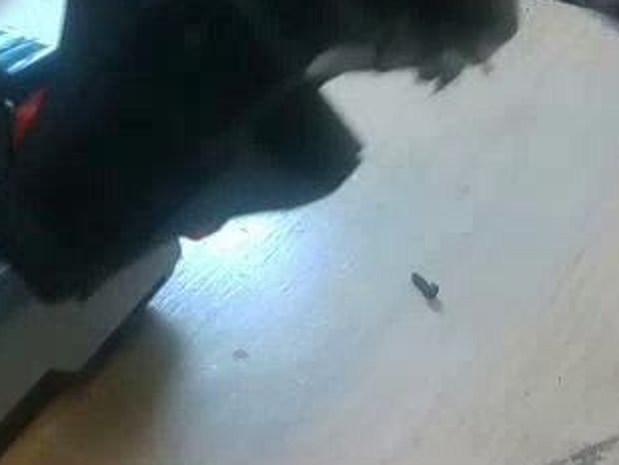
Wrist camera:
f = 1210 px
Input: From this vantage point, how far off is the spot at pixel x=127, y=171 (cm)? Tell me briefly.
Output: From the lens, the spot at pixel x=127, y=171 is about 23.5 cm away.
Input: From this vantage point, how far off is the spot at pixel x=111, y=139 (cm)? Tell me briefly.
Output: From the lens, the spot at pixel x=111, y=139 is about 23.2 cm away.
Input: From this vantage point, how far off is the spot at pixel x=575, y=41 (cm)? Tell me briefly.
Output: From the lens, the spot at pixel x=575, y=41 is about 62.0 cm away.
Input: From this vantage point, how far off is the spot at pixel x=527, y=205 (cm)? Tell me briefly.
Output: From the lens, the spot at pixel x=527, y=205 is about 50.2 cm away.
Input: From this vantage point, how far off is the spot at pixel x=387, y=191 (cm)? Tell me briefly.
Output: From the lens, the spot at pixel x=387, y=191 is about 50.6 cm away.
Input: From this vantage point, how far off is the spot at pixel x=49, y=185 (cm)? Tell me briefly.
Output: From the lens, the spot at pixel x=49, y=185 is about 24.5 cm away.
